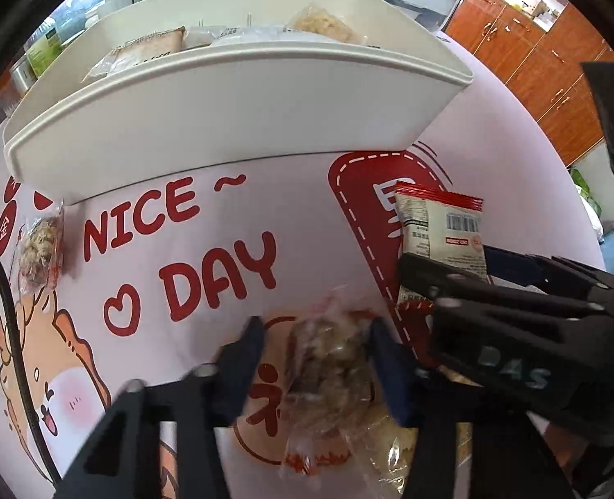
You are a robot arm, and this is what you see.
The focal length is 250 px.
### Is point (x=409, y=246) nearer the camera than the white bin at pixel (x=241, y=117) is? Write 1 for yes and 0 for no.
0

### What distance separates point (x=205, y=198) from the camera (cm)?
14.4 centimetres

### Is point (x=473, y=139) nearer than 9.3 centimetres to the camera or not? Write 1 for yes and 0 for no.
0

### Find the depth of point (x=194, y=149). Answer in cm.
12.9 centimetres

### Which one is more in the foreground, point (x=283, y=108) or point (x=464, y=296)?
point (x=464, y=296)

